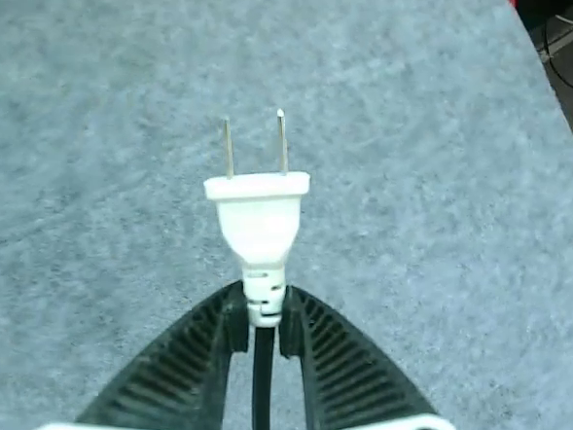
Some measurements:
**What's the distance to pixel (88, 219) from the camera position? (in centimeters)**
20.3

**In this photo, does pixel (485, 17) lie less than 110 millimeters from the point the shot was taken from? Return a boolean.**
False

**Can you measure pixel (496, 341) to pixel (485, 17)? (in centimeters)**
18.8

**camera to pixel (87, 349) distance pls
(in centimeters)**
20.2

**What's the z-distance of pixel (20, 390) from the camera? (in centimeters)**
19.5

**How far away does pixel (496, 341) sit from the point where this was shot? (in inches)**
9.8

